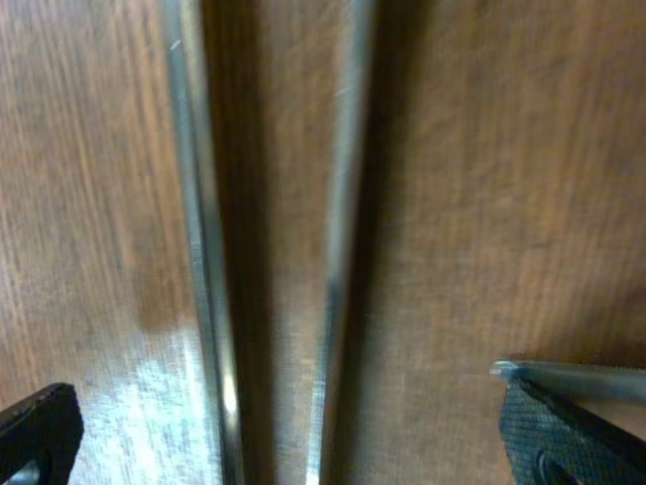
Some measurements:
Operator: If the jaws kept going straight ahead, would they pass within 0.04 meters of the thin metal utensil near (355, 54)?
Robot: No
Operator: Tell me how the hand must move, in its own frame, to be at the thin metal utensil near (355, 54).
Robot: Right: 0.012 meters / up: 0.068 meters / forward: 0.016 meters
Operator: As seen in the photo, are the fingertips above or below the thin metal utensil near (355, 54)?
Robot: Below
